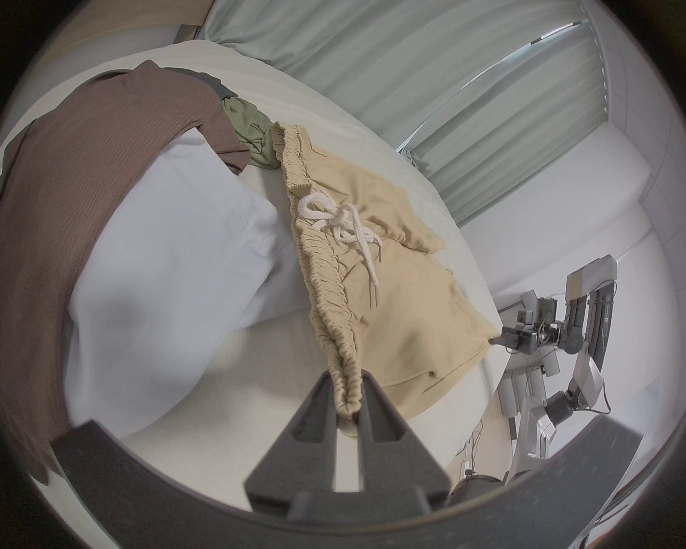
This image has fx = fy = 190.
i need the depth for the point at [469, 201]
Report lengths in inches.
about 64.3 inches
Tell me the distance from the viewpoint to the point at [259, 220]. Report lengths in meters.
about 0.146 meters
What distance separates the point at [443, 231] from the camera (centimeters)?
about 71.5 centimeters
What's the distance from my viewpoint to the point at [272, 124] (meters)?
about 0.209 meters
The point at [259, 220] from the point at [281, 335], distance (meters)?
about 0.097 meters
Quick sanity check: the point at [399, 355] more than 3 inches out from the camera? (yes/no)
yes
